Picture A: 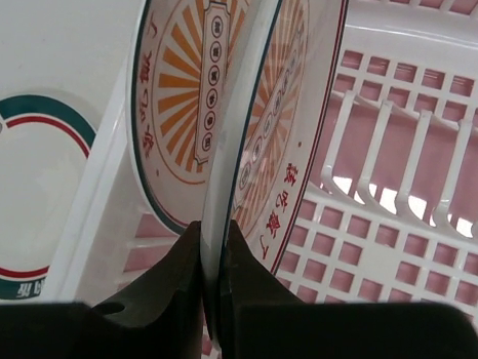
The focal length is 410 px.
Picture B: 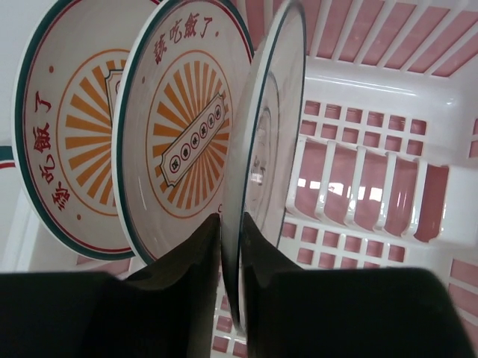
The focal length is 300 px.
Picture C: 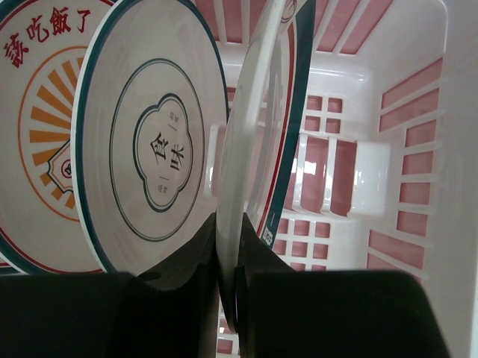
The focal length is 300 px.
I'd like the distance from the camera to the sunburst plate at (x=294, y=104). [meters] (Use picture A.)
0.190 m

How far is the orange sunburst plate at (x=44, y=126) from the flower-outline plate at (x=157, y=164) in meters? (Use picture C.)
0.063 m

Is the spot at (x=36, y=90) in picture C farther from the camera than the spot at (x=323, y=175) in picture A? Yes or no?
no

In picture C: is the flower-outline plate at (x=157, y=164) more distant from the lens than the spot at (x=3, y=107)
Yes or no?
yes

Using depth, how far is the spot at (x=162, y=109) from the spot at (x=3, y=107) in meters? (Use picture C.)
0.079 m

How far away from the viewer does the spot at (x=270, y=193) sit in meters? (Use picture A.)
0.197 m

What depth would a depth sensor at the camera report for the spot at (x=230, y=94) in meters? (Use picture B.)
0.234 m

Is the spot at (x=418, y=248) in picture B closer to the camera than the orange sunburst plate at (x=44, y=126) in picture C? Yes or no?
no

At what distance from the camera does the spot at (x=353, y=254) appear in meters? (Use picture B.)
0.268 m

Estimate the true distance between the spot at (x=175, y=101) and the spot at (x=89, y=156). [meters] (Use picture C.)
0.098 m

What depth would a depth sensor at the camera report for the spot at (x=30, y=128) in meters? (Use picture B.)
0.133 m

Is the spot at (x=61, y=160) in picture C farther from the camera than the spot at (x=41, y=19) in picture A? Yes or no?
no

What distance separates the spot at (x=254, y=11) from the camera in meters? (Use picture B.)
0.217 m

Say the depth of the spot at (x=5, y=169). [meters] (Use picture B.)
0.321 m

